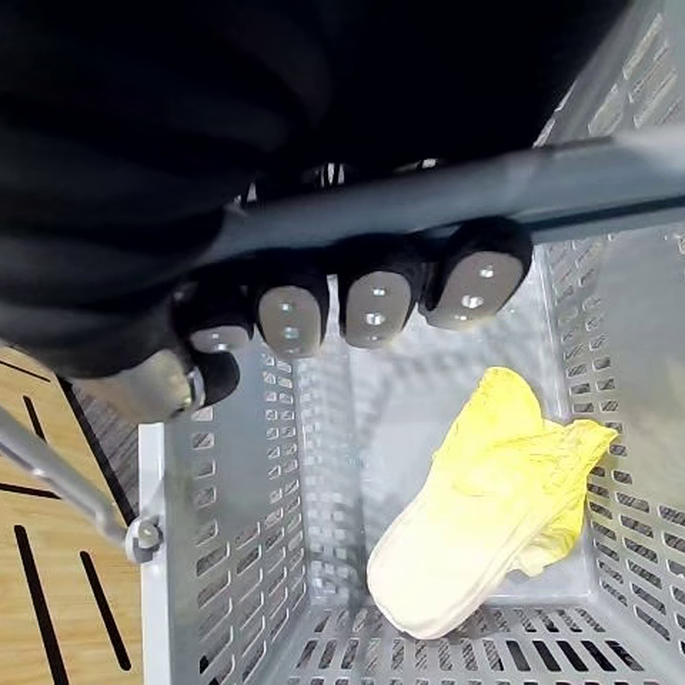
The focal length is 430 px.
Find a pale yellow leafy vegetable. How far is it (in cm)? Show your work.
Location: (485, 501)
Edges: (417, 638), (552, 421)
Size in the image = sqrt((552 - 417)**2 + (638 - 421)**2) = 256 px
Real size ~ 16.7 cm
Distance = focal length * real size / size in the image = 430 * 16.7 / 256 = 28.1 cm
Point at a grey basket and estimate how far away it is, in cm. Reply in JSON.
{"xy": [259, 555], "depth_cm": 27.2}
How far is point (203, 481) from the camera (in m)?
0.216
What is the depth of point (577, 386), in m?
0.283
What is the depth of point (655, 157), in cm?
6.9
